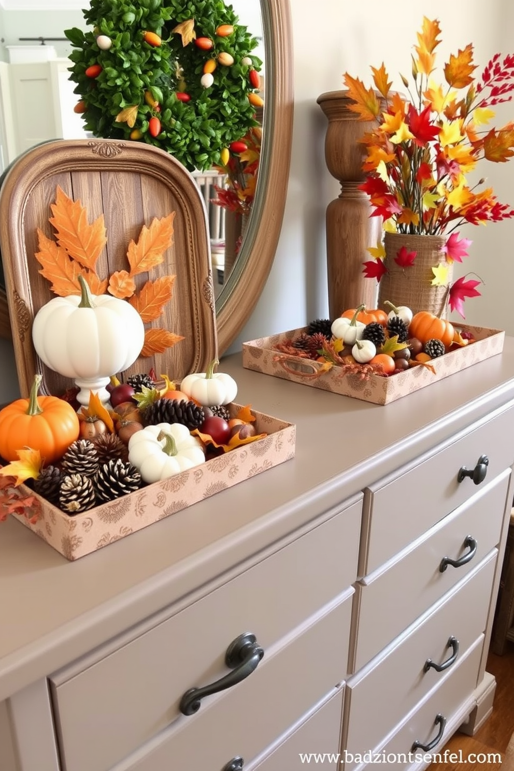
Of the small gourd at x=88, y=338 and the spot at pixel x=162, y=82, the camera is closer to the small gourd at x=88, y=338.
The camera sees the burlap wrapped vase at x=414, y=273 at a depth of six feet.
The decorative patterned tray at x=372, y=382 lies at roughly five feet from the camera.
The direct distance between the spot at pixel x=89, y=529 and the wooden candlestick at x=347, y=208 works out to three feet.
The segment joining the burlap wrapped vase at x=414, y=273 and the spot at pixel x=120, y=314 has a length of two feet.
